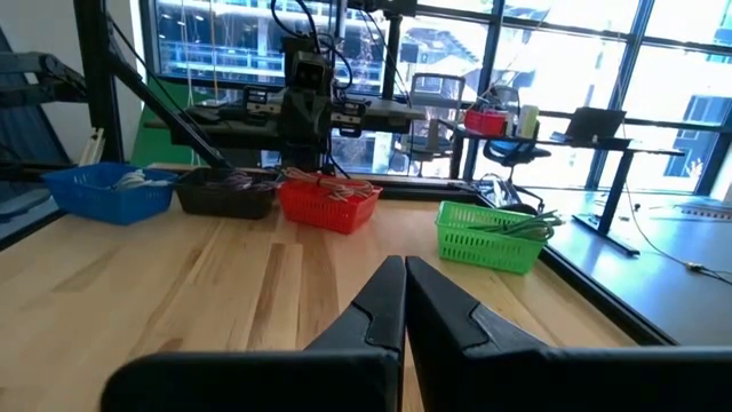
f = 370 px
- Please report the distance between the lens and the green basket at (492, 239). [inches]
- Around 20.1 in.
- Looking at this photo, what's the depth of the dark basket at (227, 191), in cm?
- The depth is 58.7 cm.
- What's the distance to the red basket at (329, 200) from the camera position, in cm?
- That's 57.7 cm.
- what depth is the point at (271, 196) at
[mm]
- Estimated at 614 mm.
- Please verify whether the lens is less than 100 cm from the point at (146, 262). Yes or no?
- Yes.
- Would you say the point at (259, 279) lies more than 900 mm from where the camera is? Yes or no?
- No.
